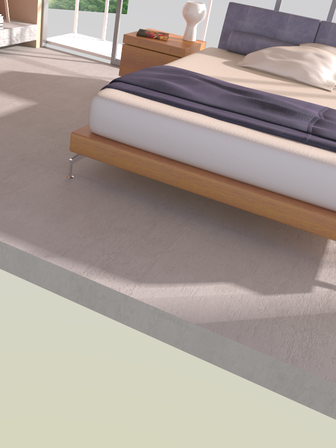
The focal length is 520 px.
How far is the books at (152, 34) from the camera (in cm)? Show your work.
Endpoints: (137, 31), (168, 37)
True span ≈ 29.8 cm
Span in pixels = √((168 − 137)² + (37 − 31)²) = 32 px
Depth = focal length × true span / span in pixels = 520 × 29.8 / 32 = 484.2 cm
